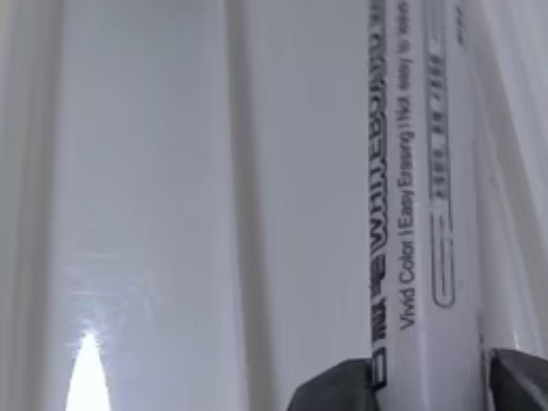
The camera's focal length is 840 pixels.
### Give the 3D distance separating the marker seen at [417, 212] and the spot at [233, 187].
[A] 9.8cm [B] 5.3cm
[B] 5.3cm

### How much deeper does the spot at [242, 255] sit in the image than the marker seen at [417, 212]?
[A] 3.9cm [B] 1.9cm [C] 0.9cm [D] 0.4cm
[A] 3.9cm

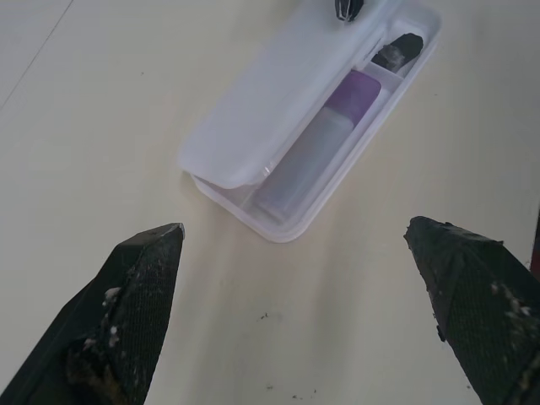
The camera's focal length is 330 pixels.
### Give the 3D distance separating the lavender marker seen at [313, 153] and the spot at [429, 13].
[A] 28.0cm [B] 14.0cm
[B] 14.0cm

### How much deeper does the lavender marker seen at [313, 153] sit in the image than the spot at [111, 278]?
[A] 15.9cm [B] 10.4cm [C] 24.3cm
[A] 15.9cm

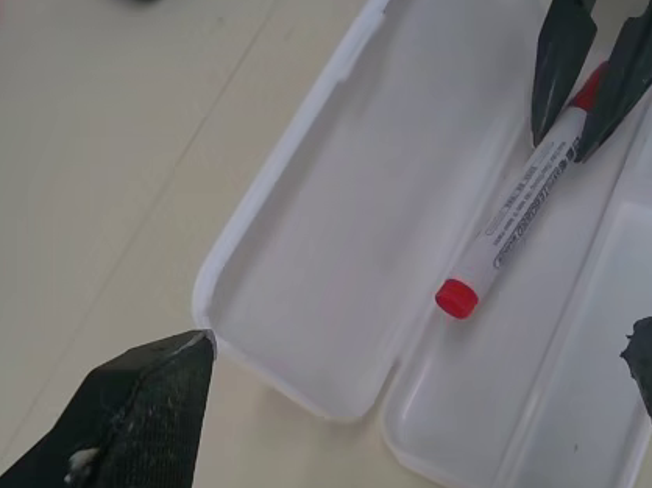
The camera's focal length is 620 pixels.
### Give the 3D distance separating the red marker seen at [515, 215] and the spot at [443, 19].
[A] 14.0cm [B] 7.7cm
[B] 7.7cm

